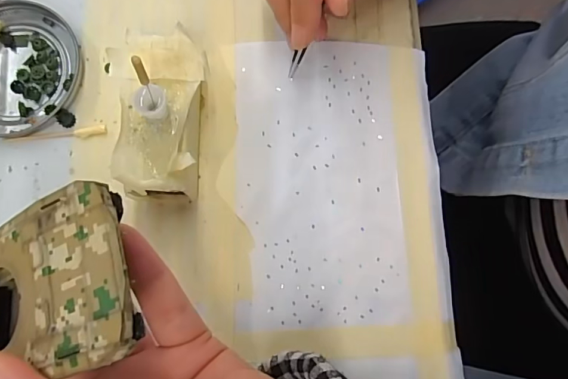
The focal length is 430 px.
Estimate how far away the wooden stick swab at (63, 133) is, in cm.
23.9
